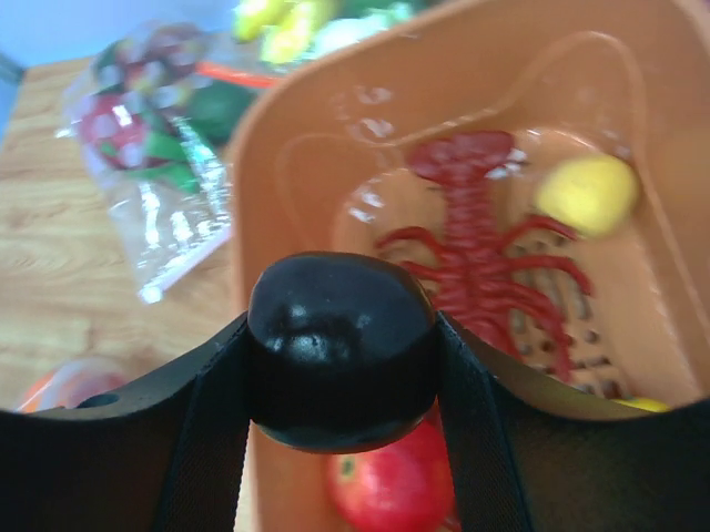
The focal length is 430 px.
In reality, the dark toy fruit is 0.055 m wide.
The distance from the red ball at (388, 489) to the red lobster at (478, 239) is 0.182 m.
In this image, the depth of the red lobster is roughly 0.321 m.
